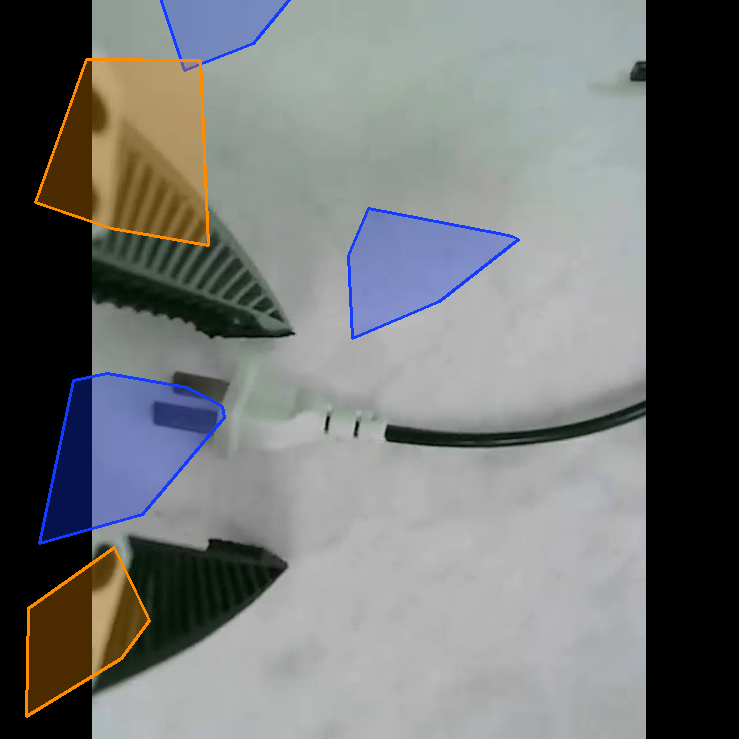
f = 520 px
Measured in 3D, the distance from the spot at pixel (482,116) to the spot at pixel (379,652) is 15.0 cm.
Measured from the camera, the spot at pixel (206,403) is 14.1 cm away.
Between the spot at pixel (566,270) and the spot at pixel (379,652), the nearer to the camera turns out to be the spot at pixel (379,652).
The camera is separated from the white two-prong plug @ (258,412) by 13.6 cm.
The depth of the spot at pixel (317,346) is 14.2 cm.
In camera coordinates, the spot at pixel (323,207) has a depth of 15.6 cm.
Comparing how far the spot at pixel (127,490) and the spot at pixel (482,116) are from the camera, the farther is the spot at pixel (482,116).
